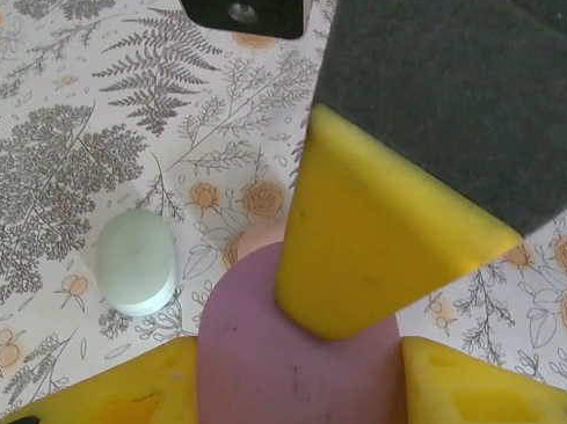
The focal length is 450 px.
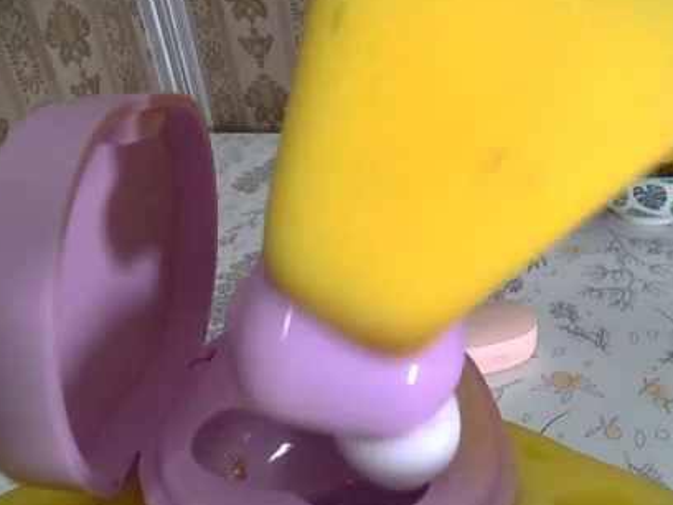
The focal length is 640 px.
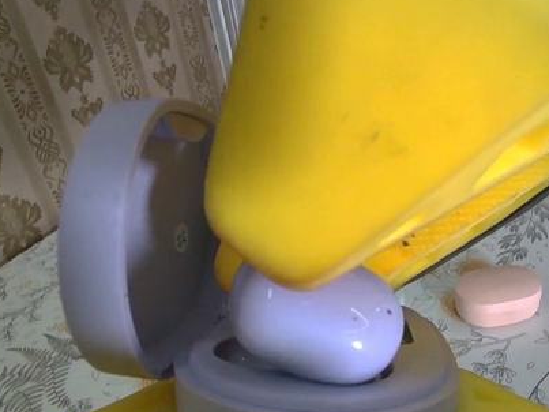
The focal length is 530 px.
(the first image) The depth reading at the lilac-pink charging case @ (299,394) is 3.2 inches.
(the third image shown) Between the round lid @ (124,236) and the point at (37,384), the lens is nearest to the round lid @ (124,236).
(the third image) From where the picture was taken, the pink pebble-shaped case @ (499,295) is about 13.6 inches away.
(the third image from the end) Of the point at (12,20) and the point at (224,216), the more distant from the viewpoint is the point at (12,20).
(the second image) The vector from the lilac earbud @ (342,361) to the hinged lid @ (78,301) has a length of 1.3 inches.
